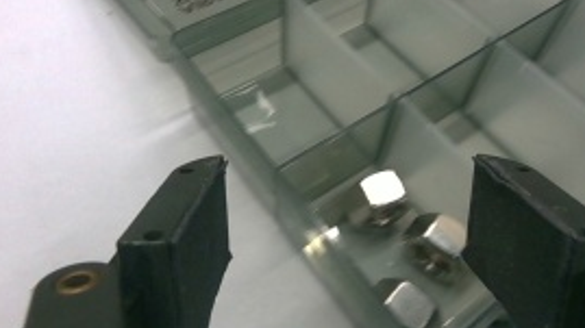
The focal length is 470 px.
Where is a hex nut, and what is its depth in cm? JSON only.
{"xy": [409, 305], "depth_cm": 13.5}
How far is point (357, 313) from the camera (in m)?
0.156
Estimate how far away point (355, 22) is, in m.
0.229
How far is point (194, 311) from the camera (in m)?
0.074
